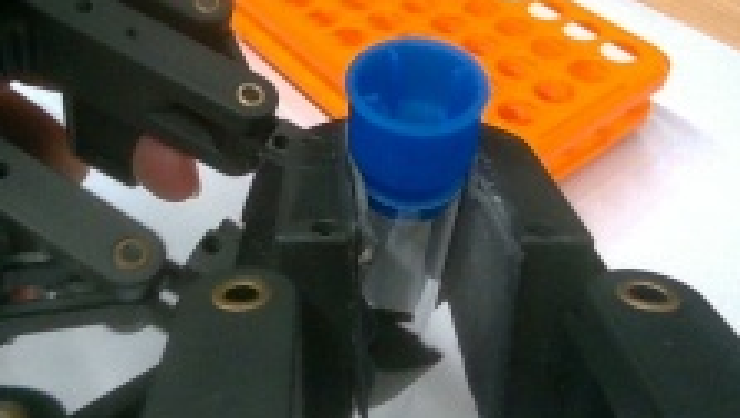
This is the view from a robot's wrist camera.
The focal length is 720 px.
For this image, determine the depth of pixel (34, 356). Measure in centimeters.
~28.5 centimeters.
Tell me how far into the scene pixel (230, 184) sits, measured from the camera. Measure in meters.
~0.346 meters.
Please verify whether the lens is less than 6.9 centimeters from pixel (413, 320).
No.
